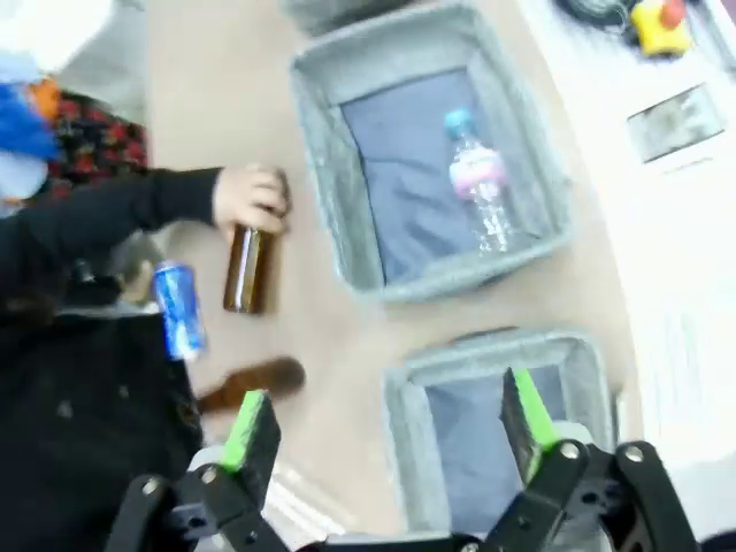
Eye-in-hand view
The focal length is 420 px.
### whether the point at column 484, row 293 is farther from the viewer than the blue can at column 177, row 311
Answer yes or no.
no

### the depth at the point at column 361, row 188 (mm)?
Maybe 462 mm.

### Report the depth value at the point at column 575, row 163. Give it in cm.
I'd estimate 41.3 cm.

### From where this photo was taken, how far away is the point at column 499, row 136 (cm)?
The camera is 42.7 cm from the point at column 499, row 136.

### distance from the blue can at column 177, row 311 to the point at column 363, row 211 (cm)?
29.3 cm or so.

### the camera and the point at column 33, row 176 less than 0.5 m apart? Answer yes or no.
no

